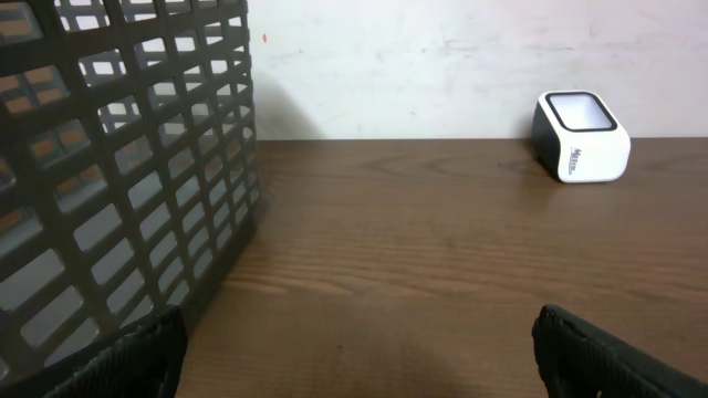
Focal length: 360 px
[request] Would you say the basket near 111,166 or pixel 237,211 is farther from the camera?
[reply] Pixel 237,211.
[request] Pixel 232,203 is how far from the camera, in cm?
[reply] About 32.9 cm.
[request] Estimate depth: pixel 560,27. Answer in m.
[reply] About 0.510 m.
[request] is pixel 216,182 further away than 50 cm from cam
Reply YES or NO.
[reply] NO.
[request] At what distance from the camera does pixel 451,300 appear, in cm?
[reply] About 31.4 cm.
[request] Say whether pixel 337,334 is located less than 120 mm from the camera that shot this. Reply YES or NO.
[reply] NO.
